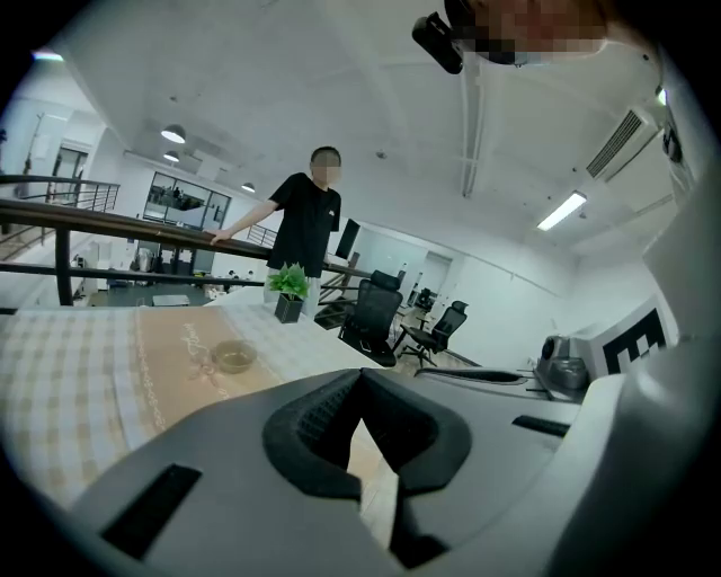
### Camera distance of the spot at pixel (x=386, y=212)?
The range from the camera to the spot at pixel (x=386, y=212) is 377.9cm.

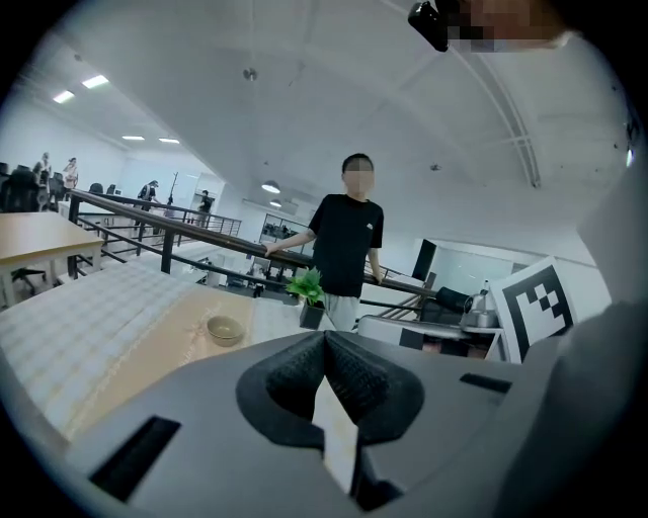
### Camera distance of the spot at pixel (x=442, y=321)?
The range from the camera to the spot at pixel (x=442, y=321) is 108.0cm.

